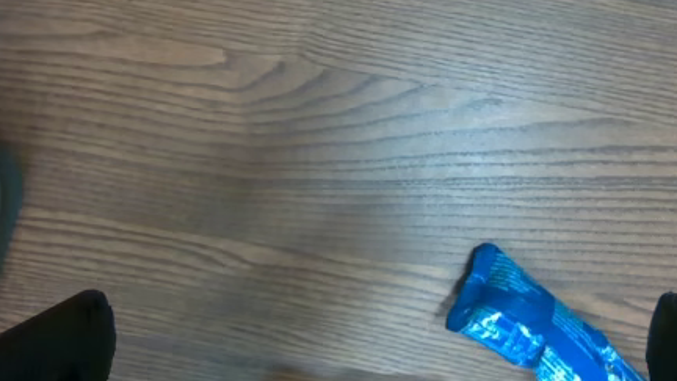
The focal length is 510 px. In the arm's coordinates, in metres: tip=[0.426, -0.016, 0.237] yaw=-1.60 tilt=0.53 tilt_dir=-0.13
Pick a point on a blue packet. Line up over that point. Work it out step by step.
Blue packet: pixel (506, 312)
Where the gripper would land: (351, 219)
Offset right in the picture ≈ 0.096 m
Offset up in the picture ≈ -0.055 m
Picture right, in the arm's axes = (cos(yaw), sin(yaw)) = (cos(-1.60), sin(-1.60)) = (-0.029, -1.000)
Picture up, in the arm's axes = (-sin(yaw), cos(yaw)) = (1.000, -0.029)
Move = offset right × picture right + offset up × picture up = 0.096 × (-0.029, -1.000) + (-0.055) × (1.000, -0.029) = (-0.058, -0.094) m
Goal = tip + move = (0.426, -0.016) + (-0.058, -0.094) = (0.368, -0.110) m
Distance to move = √((-0.058)² + (-0.094)²) = 0.110 m
Already lined up (within 0.02 m)? 0.110 ≥ 0.02, so no
